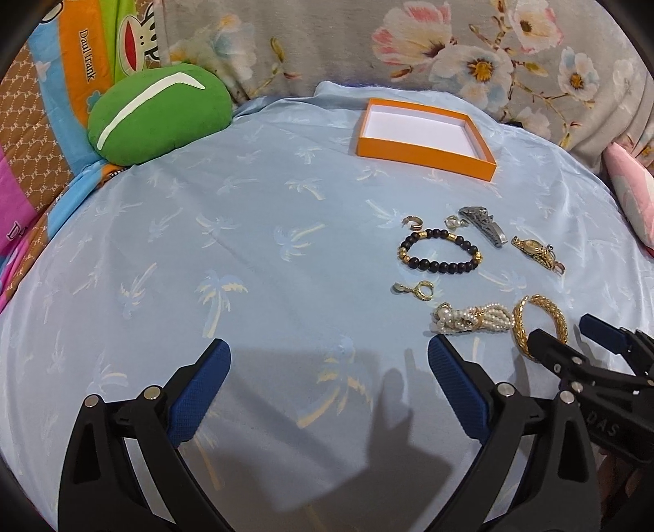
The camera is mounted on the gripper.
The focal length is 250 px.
Q: Give me the depth of the surface at 285,282. Give it in cm. Reply in plain English.
A: Maybe 17.8cm.
Q: Give the 3D distance separating the surface at 221,161 and the surface at 195,231. Give it in cm. Reply in plain English.
A: Roughly 17.1cm.
Q: How much distance separates the camera from the surface at 357,448 in cm? Reply in plain English.
A: That's 10.4cm.
